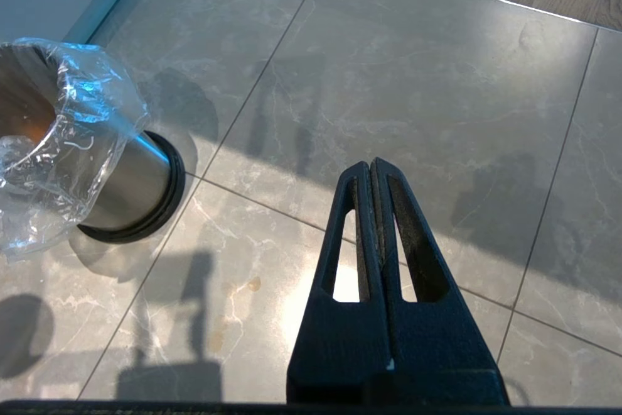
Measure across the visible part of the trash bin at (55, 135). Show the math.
True span ≈ 23.9 cm
Endpoints: (45, 41), (66, 231)
Span in pixels = √((66 − 45)² + (231 − 41)²) = 191 px
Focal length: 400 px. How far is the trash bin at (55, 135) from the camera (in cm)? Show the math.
Depth = focal length × true span ÷ span in pixels = 400 × 23.9 ÷ 191 = 50.1 cm
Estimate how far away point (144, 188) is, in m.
0.64
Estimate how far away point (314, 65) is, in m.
0.77
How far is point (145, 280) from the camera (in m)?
0.68
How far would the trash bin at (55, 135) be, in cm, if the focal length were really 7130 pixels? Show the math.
Depth = focal length × true span ÷ span in pixels = 7130 × 23.9 ÷ 191 = 892.2 cm
